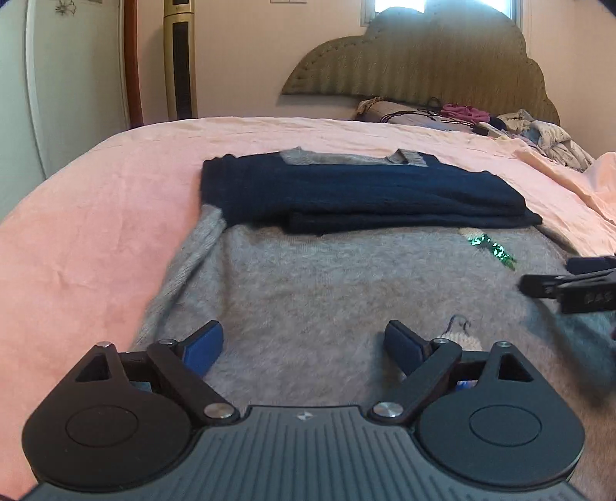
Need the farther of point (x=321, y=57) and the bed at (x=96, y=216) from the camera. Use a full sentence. Of the two, point (x=321, y=57) and the bed at (x=96, y=216), the farther is point (x=321, y=57).
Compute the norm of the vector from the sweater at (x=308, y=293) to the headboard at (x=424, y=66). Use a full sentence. From the sweater at (x=308, y=293) to the headboard at (x=424, y=66) it is 1.525 metres.
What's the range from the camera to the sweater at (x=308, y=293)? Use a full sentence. The range from the camera to the sweater at (x=308, y=293) is 0.168 metres.
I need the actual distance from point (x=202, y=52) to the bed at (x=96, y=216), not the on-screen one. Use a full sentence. The real-world distance between point (x=202, y=52) and the bed at (x=96, y=216) is approximately 1.227 metres.
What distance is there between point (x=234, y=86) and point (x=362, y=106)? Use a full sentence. Point (x=234, y=86) and point (x=362, y=106) sit about 0.604 metres from each other.
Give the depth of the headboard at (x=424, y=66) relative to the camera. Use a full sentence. As far as I can tell, the headboard at (x=424, y=66) is 1.147 metres from the camera.
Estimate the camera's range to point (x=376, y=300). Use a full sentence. Seen from the camera, point (x=376, y=300) lies at a depth of 0.167 metres.
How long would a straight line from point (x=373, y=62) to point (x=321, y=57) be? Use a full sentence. The straight-line distance between point (x=373, y=62) and point (x=321, y=57) is 0.254 metres.
